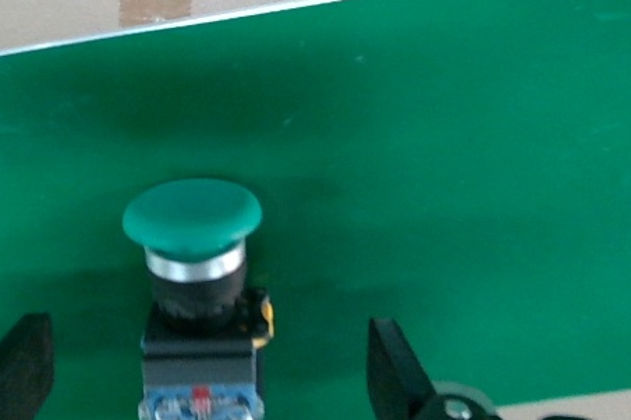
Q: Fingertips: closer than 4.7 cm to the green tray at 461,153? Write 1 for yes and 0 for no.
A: 0
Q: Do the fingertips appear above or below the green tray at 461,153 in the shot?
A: below
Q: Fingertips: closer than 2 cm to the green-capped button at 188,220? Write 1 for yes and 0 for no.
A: 0
